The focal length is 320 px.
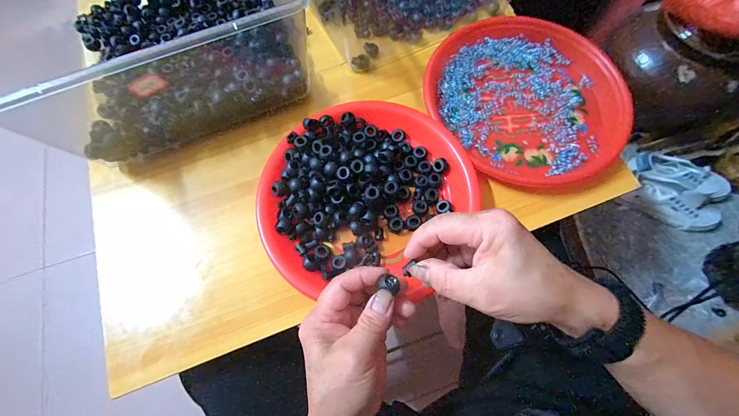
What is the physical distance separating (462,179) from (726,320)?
864mm

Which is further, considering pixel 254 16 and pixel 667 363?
pixel 254 16

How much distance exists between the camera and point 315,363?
0.227 m

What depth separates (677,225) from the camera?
0.789 metres

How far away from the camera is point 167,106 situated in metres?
0.356

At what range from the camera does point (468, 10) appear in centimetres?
45.0

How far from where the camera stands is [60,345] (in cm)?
79.7

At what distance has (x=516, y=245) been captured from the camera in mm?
199

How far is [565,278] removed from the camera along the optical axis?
20.3 centimetres

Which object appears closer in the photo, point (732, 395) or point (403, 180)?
point (732, 395)

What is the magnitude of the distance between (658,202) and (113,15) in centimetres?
114.3

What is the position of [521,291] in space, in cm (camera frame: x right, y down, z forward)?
(9.4, 5.2, 19.7)

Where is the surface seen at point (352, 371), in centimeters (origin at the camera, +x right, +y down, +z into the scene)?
(-1.1, 11.2, 21.7)

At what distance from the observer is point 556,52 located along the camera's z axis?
0.428m

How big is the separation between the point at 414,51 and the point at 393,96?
0.080 metres

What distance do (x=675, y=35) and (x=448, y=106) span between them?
643 mm

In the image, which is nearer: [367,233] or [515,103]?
[367,233]

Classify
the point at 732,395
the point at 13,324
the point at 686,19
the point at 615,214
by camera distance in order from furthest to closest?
1. the point at 13,324
2. the point at 615,214
3. the point at 686,19
4. the point at 732,395

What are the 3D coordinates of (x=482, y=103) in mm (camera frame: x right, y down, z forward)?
(143, -132, 401)

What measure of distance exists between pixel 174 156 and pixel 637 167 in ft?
3.308

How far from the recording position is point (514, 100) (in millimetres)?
405

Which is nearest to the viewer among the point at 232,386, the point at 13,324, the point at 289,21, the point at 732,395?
the point at 732,395

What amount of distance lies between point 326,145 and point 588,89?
0.351 m
